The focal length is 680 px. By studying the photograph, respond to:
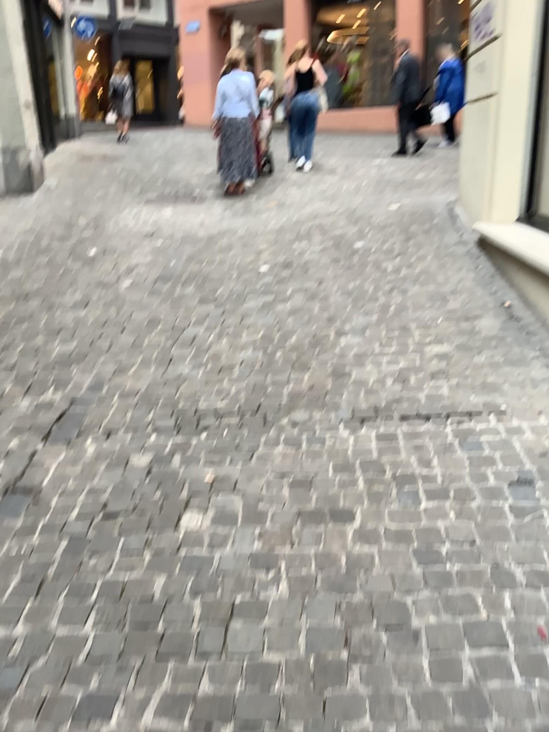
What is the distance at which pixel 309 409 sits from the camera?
2974 mm

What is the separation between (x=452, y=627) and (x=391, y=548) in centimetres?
35

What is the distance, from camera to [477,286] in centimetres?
435

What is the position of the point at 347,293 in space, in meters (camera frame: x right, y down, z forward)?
(0.48, -0.48, 4.43)

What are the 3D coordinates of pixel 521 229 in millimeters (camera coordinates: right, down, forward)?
(1526, -842, 4174)

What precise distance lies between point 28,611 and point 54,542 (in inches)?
12.9

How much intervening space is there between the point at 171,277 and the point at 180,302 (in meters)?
0.49

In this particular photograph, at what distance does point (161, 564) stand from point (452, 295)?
2790 mm

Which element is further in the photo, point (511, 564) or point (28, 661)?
point (511, 564)

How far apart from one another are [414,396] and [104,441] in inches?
53.7

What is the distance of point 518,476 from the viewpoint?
2.39 m

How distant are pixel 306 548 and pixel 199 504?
455 mm

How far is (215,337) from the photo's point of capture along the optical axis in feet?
12.7

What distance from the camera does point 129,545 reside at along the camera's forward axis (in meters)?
2.18

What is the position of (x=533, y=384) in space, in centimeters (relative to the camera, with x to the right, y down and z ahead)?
(117, 8, 305)

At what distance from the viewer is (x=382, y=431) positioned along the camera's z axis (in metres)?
2.76

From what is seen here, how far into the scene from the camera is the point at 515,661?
65.5 inches

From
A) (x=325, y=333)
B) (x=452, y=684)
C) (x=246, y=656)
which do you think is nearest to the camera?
(x=452, y=684)

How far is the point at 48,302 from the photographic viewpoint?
173 inches

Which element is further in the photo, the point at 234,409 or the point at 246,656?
the point at 234,409

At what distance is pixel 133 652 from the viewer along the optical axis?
69.3 inches

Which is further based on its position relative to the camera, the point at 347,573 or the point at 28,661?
the point at 347,573

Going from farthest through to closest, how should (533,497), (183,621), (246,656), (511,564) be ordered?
(533,497)
(511,564)
(183,621)
(246,656)
